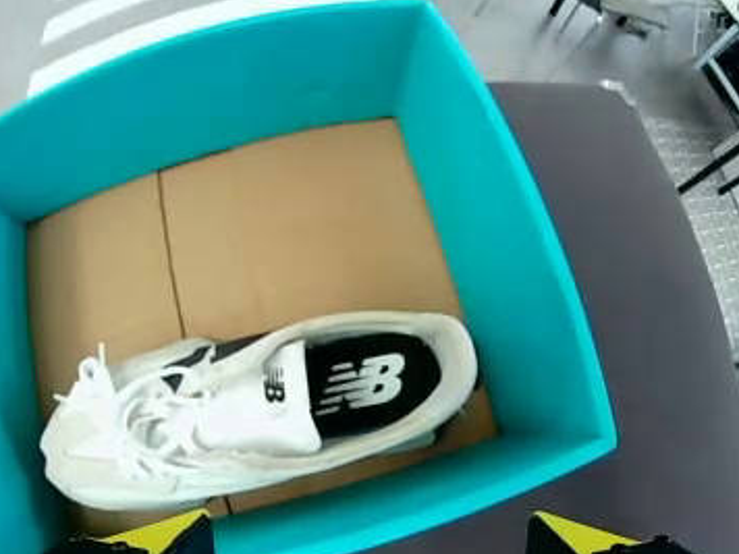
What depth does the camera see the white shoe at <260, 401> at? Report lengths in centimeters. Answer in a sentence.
From the viewpoint of this photo, the white shoe at <260, 401> is 19.7 cm away.
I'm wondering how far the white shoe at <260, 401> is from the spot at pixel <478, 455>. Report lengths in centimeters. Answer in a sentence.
Taking depth into account, the spot at pixel <478, 455> and the white shoe at <260, 401> are 14.1 cm apart.
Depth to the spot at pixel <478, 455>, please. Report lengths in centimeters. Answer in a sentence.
Looking through the camera, the spot at pixel <478, 455> is about 24.9 cm away.
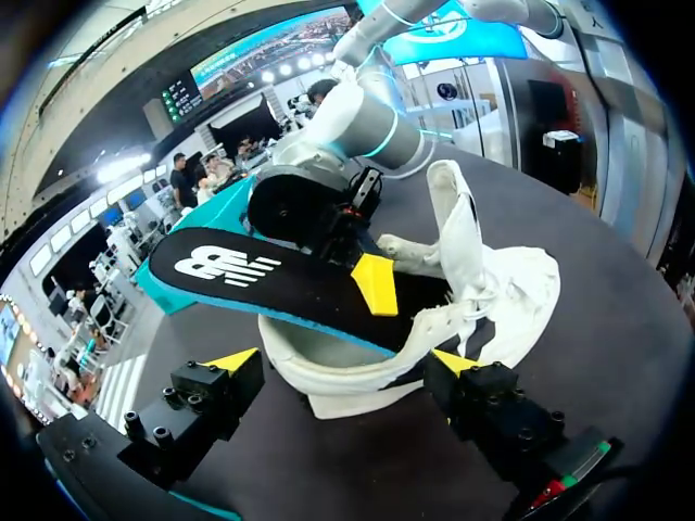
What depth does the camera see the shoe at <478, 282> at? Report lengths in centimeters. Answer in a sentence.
From the viewpoint of this photo, the shoe at <478, 282> is 12.7 cm away.
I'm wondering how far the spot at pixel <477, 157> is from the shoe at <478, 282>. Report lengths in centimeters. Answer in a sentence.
Taking depth into account, the shoe at <478, 282> and the spot at pixel <477, 157> are 58.2 cm apart.
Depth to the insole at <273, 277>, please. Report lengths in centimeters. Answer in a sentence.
Looking through the camera, the insole at <273, 277> is about 12.8 cm away.
